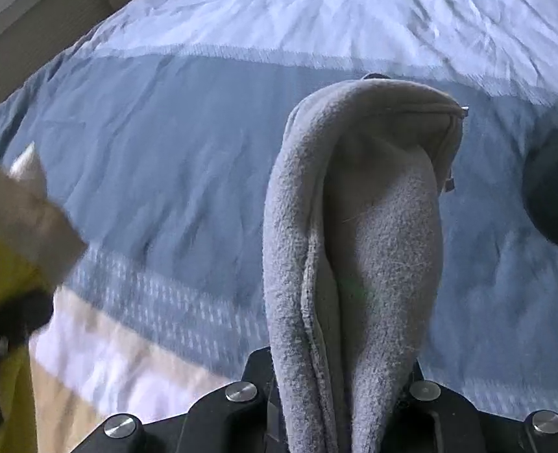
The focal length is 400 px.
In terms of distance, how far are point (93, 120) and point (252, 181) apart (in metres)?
0.27

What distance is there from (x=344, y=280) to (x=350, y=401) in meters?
0.03

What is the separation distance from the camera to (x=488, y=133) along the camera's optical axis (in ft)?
1.06

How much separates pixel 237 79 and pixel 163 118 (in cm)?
9.7

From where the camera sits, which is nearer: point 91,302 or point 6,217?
point 6,217

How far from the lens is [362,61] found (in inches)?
16.57

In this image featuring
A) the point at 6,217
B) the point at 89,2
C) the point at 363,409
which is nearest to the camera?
the point at 363,409

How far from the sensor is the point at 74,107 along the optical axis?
510 millimetres

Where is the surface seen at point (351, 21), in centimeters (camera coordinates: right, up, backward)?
(9.0, 27.1, -48.3)

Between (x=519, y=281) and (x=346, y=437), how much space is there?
0.23 meters

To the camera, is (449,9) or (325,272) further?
(449,9)

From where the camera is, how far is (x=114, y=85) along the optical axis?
0.52 m

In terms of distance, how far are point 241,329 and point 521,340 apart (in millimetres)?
189

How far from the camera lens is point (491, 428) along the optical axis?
0.07 m

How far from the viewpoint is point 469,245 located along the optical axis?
10.53 inches

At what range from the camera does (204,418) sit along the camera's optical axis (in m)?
0.07

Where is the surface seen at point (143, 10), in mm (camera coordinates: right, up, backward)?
(-278, 415, -681)

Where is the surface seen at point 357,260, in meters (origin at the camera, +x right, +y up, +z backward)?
(0.016, -0.007, -0.083)

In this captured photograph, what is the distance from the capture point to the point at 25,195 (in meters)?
0.15

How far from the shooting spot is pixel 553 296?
230 mm

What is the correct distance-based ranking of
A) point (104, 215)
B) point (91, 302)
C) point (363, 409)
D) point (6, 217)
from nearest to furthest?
1. point (363, 409)
2. point (6, 217)
3. point (91, 302)
4. point (104, 215)

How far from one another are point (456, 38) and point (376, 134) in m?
0.43

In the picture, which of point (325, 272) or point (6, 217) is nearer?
point (325, 272)
